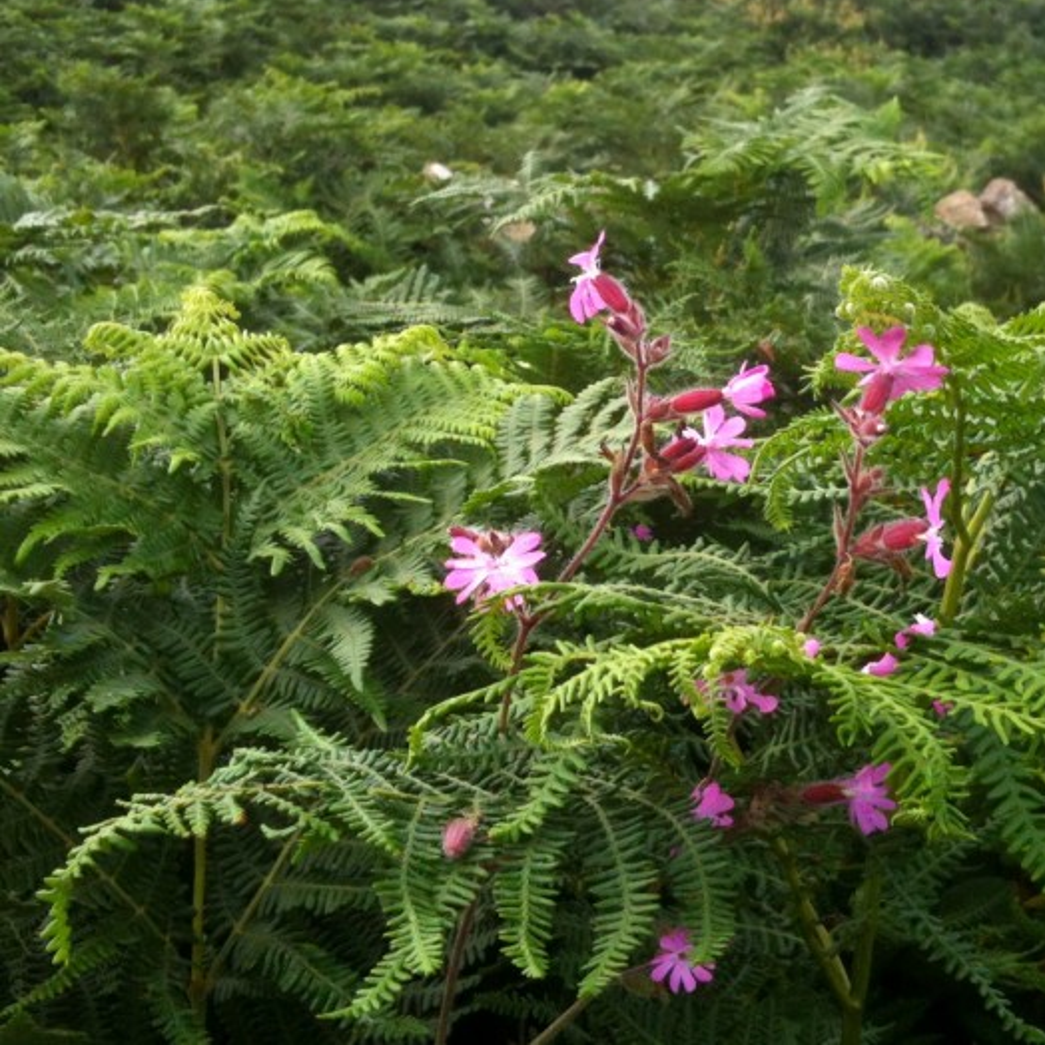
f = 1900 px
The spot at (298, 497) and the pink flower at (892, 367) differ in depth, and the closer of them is the pink flower at (892, 367).
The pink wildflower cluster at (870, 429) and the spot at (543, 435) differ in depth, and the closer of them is the pink wildflower cluster at (870, 429).
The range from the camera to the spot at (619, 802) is 16.6 in.
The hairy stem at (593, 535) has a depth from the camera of 16.3 in.
